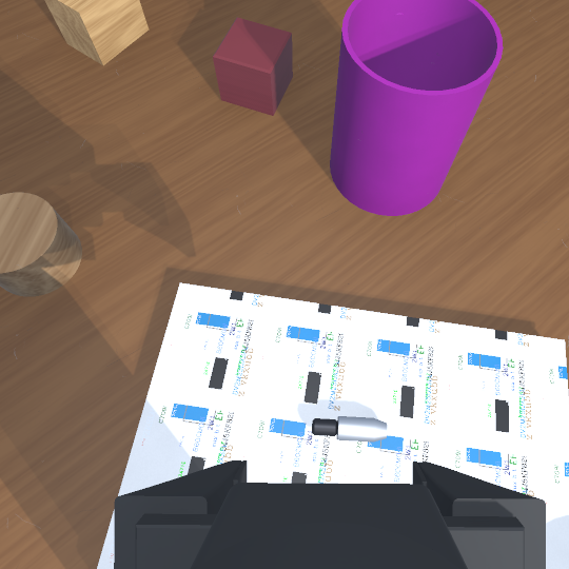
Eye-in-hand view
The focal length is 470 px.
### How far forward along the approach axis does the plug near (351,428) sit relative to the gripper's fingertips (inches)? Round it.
roughly 4 inches

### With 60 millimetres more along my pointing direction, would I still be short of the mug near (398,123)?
yes

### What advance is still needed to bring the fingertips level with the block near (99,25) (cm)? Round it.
roughly 20 centimetres

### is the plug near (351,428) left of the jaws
no

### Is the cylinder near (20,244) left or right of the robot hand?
left

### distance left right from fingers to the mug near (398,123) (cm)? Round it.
right 4 centimetres

